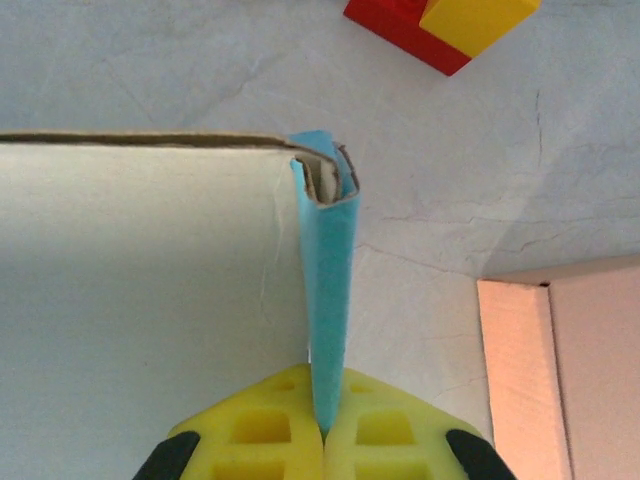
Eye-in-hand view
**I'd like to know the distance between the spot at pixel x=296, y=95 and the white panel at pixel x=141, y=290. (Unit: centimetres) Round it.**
Close to 11 centimetres.

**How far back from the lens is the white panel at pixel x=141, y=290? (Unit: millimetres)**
152 millimetres, roughly.

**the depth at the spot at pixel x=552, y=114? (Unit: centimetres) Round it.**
That's 22 centimetres.

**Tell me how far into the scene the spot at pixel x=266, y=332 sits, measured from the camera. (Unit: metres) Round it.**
Maybe 0.16 metres.

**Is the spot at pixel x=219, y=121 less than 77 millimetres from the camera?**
no

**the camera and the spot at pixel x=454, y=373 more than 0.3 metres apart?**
no

